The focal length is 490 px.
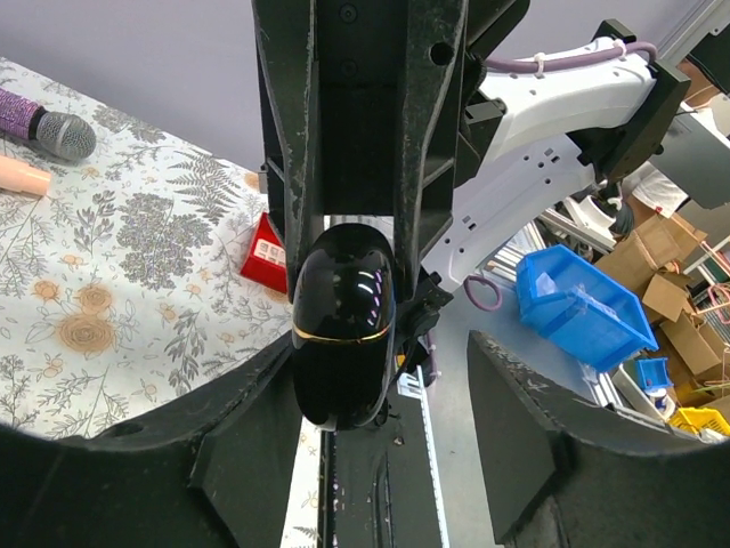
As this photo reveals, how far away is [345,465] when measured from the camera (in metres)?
0.487

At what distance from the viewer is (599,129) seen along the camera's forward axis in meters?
0.447

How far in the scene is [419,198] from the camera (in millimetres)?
139

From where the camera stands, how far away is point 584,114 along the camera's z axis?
389 millimetres

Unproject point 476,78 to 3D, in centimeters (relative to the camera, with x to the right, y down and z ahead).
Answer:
(6.4, -11.2, 27.9)

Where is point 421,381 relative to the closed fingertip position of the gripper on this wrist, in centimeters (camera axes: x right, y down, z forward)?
(6.7, 11.8, 47.8)

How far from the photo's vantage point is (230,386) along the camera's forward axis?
97 millimetres

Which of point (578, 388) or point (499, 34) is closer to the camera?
point (499, 34)

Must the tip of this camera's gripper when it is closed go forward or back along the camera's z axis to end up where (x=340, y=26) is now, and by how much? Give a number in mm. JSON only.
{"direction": "forward", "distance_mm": 25}

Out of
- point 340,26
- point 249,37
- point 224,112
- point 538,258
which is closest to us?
point 340,26

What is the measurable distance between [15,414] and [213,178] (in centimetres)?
40.6

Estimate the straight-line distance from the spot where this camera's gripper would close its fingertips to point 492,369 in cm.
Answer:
4.8

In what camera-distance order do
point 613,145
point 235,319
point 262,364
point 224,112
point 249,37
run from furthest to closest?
point 224,112, point 249,37, point 235,319, point 613,145, point 262,364

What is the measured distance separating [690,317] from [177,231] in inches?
139.96

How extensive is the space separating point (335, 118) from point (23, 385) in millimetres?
358

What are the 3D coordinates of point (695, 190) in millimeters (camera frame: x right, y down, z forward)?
(722, -183, 1024)

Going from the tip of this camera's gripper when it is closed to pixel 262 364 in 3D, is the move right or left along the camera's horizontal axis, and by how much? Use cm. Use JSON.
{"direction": "left", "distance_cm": 3.0}

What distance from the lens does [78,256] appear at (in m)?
0.501

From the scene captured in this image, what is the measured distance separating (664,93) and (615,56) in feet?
0.176

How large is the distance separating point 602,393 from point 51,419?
2.701 ft

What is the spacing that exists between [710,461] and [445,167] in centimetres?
15.4

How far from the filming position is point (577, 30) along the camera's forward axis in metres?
0.673

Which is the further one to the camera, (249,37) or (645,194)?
(645,194)

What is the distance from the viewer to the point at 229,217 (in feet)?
2.173

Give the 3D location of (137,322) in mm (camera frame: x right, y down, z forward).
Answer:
(-218, 47, 483)

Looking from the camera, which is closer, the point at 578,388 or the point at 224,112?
the point at 224,112

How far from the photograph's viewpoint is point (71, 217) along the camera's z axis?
0.529 metres
